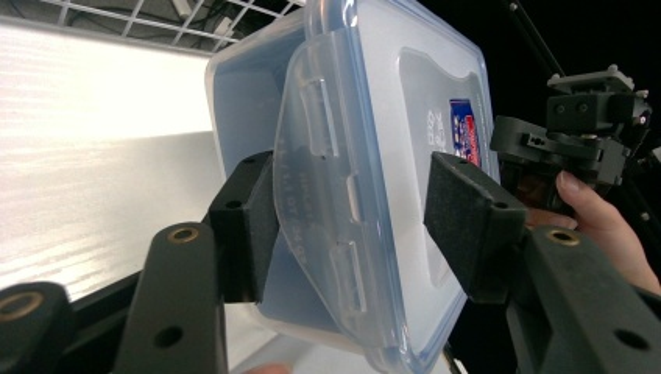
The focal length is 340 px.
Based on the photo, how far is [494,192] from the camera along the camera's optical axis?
83 millimetres

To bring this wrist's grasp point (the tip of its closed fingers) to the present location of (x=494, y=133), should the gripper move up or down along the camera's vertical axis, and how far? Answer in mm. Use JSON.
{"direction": "up", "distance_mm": 32}

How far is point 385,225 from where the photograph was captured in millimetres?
103

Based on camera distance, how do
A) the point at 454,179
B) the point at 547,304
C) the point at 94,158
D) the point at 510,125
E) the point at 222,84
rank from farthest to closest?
the point at 94,158 → the point at 510,125 → the point at 222,84 → the point at 454,179 → the point at 547,304

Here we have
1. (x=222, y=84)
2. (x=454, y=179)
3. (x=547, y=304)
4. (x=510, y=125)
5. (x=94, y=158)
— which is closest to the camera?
(x=547, y=304)

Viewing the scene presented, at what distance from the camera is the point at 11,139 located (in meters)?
0.250

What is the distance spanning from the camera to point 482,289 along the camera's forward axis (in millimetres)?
87

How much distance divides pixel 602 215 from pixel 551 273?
25.2cm

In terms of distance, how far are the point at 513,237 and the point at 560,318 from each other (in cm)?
2.8

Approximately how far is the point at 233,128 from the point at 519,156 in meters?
0.187

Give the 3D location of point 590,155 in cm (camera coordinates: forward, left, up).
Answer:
(22.3, -17.3, 2.2)

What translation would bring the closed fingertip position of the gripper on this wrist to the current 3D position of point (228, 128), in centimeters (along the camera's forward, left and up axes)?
(6.2, 5.6, 2.5)

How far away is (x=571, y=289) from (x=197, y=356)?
0.060 metres

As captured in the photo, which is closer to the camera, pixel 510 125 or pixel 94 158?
pixel 510 125

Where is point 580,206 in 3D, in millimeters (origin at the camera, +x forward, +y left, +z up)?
(249, -185, -14)

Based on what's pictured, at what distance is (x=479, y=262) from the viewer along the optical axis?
85 mm

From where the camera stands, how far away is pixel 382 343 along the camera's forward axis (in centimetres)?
11.5

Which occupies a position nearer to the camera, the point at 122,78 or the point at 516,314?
the point at 516,314

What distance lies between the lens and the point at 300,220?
11.9cm

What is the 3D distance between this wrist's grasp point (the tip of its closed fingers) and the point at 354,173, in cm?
0.8

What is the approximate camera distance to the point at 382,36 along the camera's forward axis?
129 millimetres

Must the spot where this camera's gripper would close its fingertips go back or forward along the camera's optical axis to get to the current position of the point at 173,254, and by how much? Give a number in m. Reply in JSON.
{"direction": "back", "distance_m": 0.041}

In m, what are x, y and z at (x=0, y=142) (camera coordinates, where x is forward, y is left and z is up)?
(0.245, 0.240, 0.033)

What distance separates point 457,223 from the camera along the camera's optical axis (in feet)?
0.311

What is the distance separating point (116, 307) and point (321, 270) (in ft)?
0.223

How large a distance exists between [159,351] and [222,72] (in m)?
0.147

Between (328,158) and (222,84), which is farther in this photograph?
(222,84)
